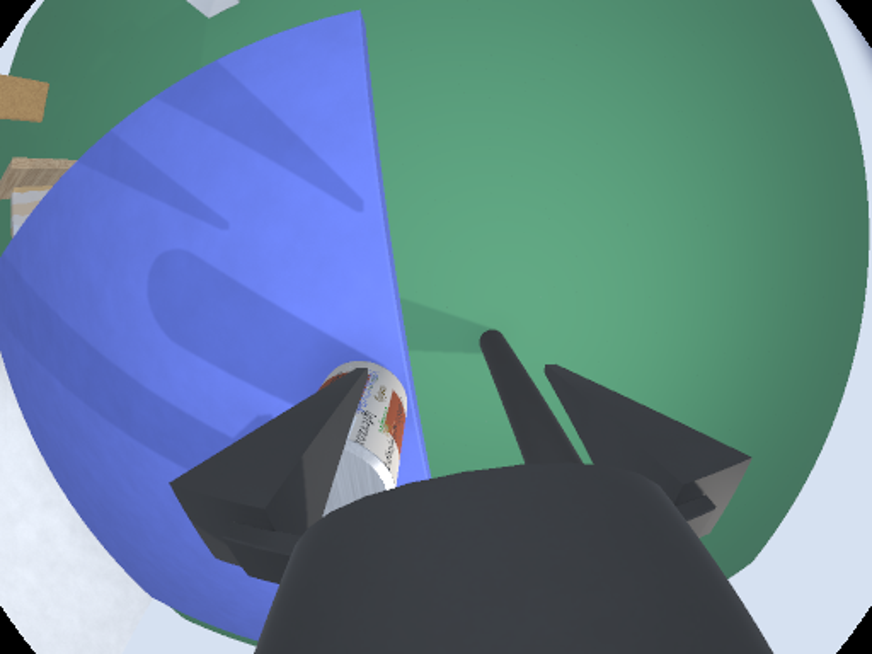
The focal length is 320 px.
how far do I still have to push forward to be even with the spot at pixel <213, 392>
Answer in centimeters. 8.7 cm
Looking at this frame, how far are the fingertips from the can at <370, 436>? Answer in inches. 2.4 in
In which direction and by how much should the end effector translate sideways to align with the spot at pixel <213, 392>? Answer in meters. 0.236 m to the left
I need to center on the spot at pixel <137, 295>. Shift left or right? Left
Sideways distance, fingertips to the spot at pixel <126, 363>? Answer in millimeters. 386 mm to the left
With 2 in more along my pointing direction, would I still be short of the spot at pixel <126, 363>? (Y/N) Y
